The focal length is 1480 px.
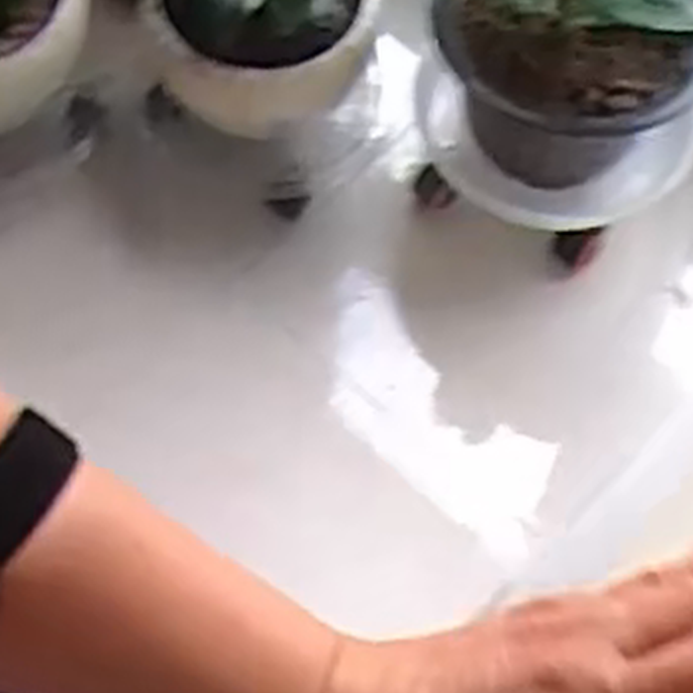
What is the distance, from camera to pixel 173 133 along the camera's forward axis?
1636mm

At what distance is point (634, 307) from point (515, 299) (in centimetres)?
12.7

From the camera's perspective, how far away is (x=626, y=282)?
1.573 meters

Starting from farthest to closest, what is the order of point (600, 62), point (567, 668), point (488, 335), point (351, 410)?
point (488, 335) > point (351, 410) > point (600, 62) > point (567, 668)

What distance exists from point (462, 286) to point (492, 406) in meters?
0.311

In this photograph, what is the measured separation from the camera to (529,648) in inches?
15.40

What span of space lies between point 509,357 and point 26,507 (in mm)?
1416

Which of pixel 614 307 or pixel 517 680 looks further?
pixel 614 307

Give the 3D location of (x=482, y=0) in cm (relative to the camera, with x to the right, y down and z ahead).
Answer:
(13.2, -33.4, 141.2)

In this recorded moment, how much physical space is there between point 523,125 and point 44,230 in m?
0.508

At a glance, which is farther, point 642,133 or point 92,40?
point 92,40

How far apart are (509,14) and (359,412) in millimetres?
440

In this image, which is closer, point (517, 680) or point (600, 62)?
point (517, 680)

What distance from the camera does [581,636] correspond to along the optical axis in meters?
0.388

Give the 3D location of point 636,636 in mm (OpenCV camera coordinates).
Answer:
(71, 71, 377)

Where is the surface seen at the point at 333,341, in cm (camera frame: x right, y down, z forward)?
(-1.3, -0.6, 152.7)

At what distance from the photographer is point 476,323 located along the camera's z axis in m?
1.699

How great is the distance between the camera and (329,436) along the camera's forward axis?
158.8cm

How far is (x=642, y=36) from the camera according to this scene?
1370mm

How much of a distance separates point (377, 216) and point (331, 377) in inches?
7.61

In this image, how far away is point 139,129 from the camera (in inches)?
64.90

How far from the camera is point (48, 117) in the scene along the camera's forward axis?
5.543 feet

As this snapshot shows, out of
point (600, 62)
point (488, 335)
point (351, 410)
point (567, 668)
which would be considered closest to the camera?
point (567, 668)
